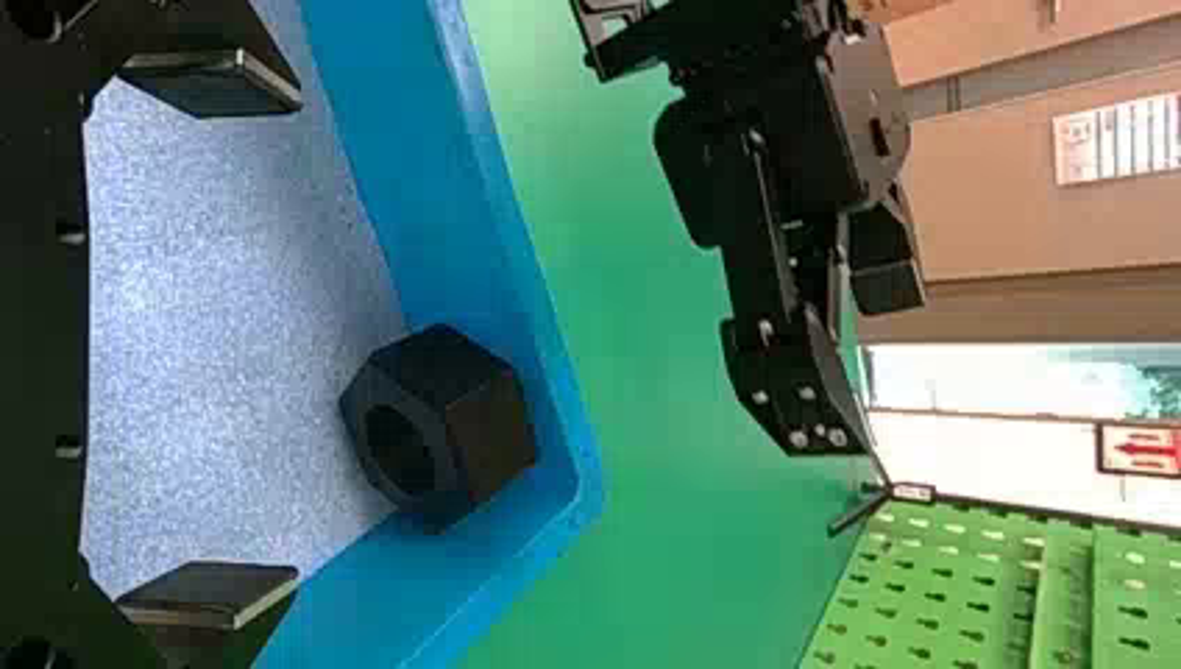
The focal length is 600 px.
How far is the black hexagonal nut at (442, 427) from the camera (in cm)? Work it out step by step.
True size ≈ 8.6 cm
Edges: (384, 349), (491, 491)
Size in the image = √((491 - 384)² + (491 - 349)²) = 178 px
Distance = focal length × true size / size in the image = 600 × 8.6 / 178 = 29.0 cm
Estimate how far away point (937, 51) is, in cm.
209.7
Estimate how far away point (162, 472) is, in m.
0.249
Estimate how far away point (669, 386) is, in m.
0.563
